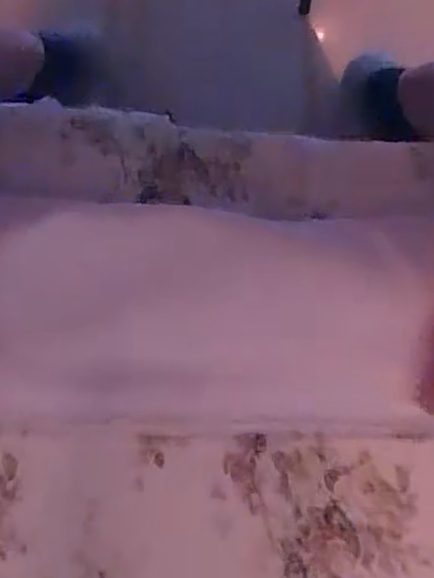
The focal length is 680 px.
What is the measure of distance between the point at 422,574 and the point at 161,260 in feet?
0.938

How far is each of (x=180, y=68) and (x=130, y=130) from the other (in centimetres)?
36.6

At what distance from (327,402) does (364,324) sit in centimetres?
6.1

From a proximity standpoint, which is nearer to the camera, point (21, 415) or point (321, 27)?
point (21, 415)

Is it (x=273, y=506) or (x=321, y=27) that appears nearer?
(x=273, y=506)

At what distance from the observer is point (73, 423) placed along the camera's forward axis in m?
0.505

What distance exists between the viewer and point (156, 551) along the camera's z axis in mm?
515

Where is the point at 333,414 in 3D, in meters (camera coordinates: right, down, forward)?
(0.082, 0.086, 0.489)

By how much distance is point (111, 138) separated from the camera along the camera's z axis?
53.2 centimetres

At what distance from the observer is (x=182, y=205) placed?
51.4 cm

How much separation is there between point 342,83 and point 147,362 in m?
0.512

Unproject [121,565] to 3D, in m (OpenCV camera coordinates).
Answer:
(-0.066, 0.190, 0.513)

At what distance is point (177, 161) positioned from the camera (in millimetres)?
527

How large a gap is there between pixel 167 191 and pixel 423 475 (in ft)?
0.910

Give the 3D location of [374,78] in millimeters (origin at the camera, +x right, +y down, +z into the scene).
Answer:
(200, -267, 826)

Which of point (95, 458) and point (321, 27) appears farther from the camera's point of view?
point (321, 27)

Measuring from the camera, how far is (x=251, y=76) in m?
0.861

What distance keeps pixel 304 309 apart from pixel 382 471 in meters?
0.130

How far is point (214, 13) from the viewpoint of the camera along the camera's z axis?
850mm

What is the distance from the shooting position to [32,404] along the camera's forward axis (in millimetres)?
502

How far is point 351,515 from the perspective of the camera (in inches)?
19.89
